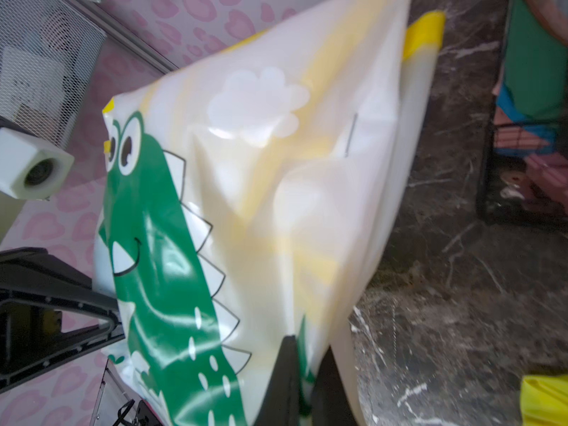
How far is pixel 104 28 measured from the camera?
0.59m

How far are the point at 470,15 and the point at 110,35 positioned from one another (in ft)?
2.44

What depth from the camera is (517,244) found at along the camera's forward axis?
0.21m

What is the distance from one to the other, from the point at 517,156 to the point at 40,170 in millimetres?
382

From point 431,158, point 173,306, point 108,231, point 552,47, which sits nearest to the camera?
point 173,306

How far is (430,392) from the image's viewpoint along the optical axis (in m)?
0.23

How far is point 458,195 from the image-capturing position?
251 mm

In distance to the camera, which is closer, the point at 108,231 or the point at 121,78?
the point at 108,231

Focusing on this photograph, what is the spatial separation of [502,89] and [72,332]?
0.33 metres

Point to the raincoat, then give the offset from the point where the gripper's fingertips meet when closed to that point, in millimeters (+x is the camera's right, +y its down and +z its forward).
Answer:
(255, 220), offset (-17, -48, 2)

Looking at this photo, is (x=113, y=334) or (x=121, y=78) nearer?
(x=113, y=334)

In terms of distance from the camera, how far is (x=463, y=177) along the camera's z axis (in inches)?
9.92

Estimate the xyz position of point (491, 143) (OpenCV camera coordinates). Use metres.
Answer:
(0.220, -0.068, 0.240)

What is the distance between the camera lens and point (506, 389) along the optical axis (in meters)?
0.20

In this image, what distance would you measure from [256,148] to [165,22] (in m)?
0.67

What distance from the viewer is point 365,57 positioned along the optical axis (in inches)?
2.57

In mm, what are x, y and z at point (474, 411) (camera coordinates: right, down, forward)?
(174, 169, 207)

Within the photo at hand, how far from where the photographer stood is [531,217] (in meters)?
0.21
